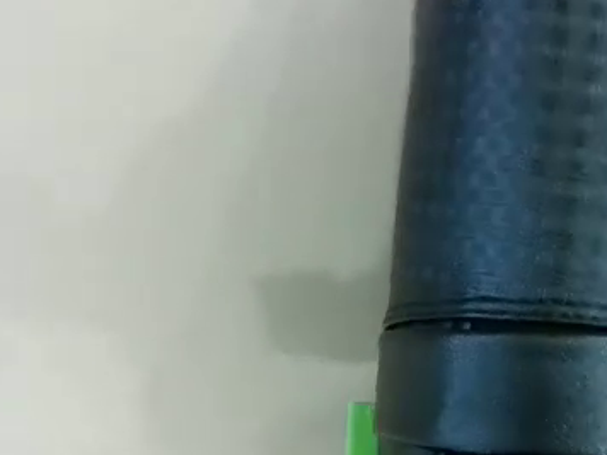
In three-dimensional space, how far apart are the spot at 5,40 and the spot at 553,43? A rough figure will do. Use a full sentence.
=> Measured in 3D, the distance from the spot at 5,40 to the spot at 553,43 is 147 mm.
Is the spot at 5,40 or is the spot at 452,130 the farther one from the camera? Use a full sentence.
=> Between the spot at 5,40 and the spot at 452,130, the one lying at greater depth is the spot at 5,40.
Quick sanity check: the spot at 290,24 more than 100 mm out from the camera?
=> Yes
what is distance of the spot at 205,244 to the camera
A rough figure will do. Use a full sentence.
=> The depth of the spot at 205,244 is 182 mm.
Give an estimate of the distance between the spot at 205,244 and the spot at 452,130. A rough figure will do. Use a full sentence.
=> From the spot at 205,244 to the spot at 452,130 it is 102 mm.
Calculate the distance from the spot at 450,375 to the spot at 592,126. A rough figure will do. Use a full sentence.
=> From the spot at 450,375 to the spot at 592,126 it is 44 mm.
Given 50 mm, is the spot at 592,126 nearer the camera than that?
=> No
